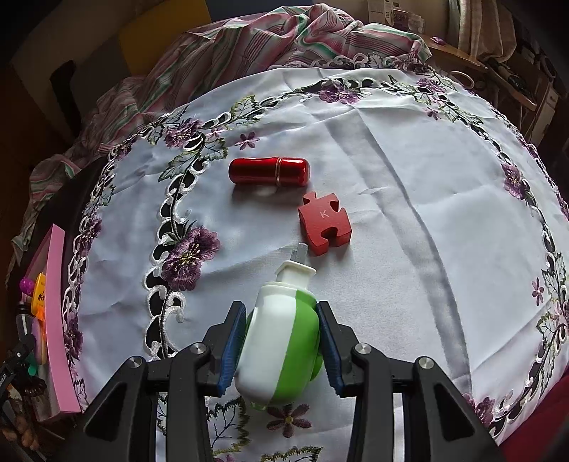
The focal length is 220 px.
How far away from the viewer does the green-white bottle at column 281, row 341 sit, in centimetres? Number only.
9.1
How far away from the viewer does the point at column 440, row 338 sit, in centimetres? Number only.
11.1
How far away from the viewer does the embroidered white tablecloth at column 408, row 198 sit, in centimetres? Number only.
16.2
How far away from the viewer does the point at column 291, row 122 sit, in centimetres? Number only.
22.8
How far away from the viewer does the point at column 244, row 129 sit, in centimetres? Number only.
23.7
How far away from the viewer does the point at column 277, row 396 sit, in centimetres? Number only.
8.3
